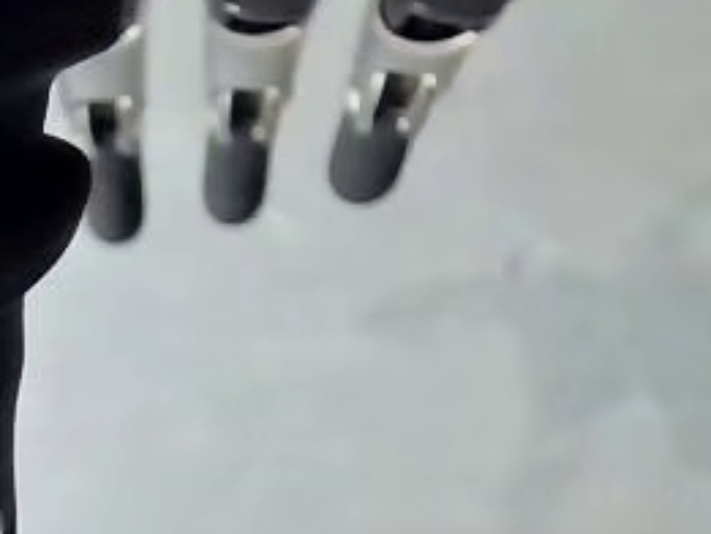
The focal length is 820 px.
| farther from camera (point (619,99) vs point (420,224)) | Point (619,99). |
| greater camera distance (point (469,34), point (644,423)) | Point (644,423). |
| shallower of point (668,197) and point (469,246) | Point (469,246). |
